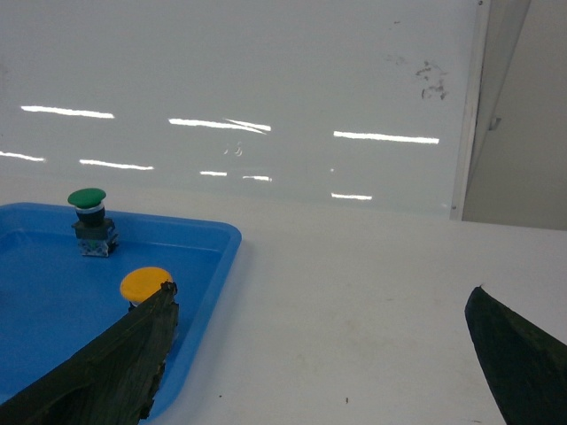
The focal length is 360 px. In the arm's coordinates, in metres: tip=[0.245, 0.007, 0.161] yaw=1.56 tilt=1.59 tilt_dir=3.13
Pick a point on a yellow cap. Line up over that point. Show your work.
Yellow cap: pixel (144, 281)
Where the gripper would land: below the picture
Error right in the picture ≈ -0.122 m
Error up in the picture ≈ 0.144 m
Picture right, in the arm's axes = (cos(yaw), sin(yaw)) = (cos(1.56), sin(1.56)) = (0.011, 1.000)
Picture up, in the arm's axes = (-sin(yaw), cos(yaw)) = (-1.000, 0.011)
Move = error right × picture right + error up × picture up = -0.122 × (0.011, 1.000) + 0.144 × (-1.000, 0.011) = (-0.145, -0.120) m
Goal = tip + move = (0.245, 0.007) + (-0.145, -0.120) = (0.100, -0.113) m
Distance to move = √((-0.145)² + (-0.120)²) = 0.188 m
Lined up before the move (within 0.02 m)? 0.188 ≥ 0.02, so no
